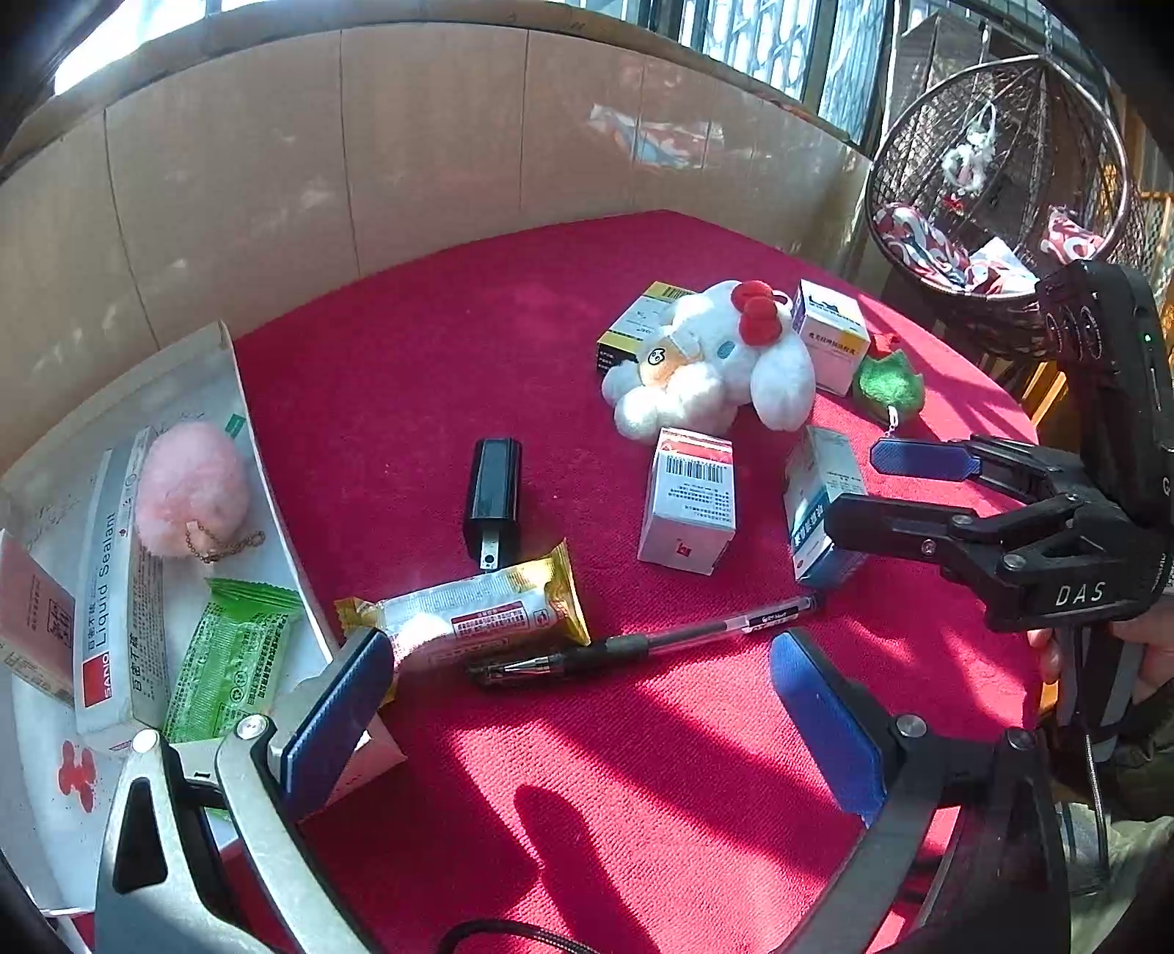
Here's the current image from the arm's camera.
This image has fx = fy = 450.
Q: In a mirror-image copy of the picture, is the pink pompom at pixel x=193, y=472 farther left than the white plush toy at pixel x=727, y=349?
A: no
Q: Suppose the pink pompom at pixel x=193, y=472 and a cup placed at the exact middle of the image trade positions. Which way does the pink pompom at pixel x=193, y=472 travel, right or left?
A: right
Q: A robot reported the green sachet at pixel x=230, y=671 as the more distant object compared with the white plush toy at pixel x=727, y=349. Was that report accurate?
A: no
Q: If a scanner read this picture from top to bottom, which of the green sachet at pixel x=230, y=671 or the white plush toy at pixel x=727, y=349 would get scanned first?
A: the white plush toy
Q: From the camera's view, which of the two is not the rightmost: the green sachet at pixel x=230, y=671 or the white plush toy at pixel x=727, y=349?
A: the green sachet
